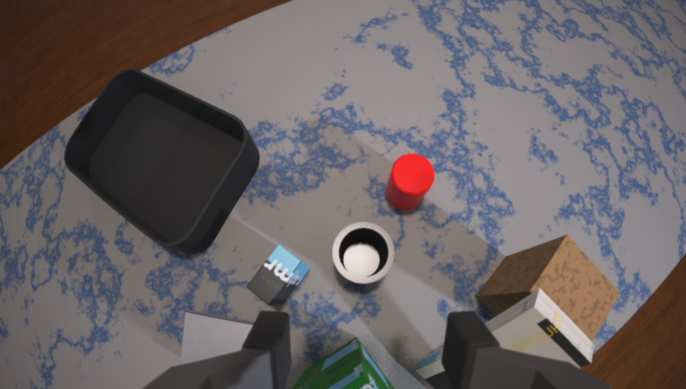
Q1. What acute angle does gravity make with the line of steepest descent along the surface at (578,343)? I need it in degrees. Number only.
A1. 57

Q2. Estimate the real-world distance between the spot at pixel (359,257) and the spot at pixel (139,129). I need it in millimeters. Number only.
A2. 283

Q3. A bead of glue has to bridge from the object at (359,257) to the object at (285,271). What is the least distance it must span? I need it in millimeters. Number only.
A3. 23

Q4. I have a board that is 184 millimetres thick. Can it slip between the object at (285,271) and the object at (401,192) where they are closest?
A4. no

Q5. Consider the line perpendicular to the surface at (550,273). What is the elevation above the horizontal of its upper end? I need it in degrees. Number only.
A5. 90

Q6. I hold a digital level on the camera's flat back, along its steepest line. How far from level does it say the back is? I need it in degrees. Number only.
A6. 17

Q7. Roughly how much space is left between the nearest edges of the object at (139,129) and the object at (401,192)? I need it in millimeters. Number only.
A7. 125

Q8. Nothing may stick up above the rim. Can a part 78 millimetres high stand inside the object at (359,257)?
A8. no

